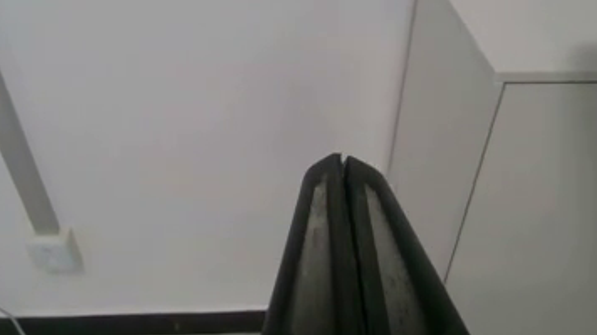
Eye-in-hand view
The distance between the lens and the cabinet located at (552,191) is 50.8 cm.
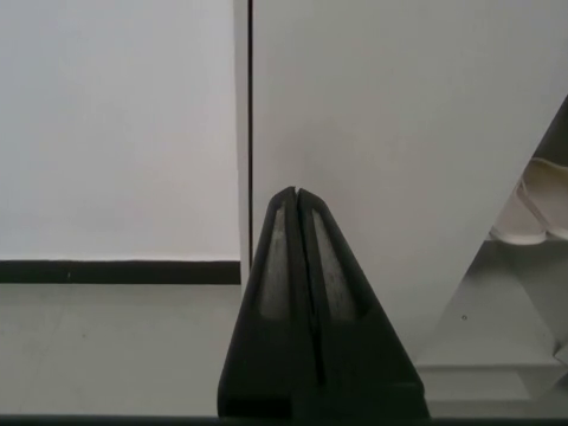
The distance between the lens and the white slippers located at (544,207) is 50.3 cm.
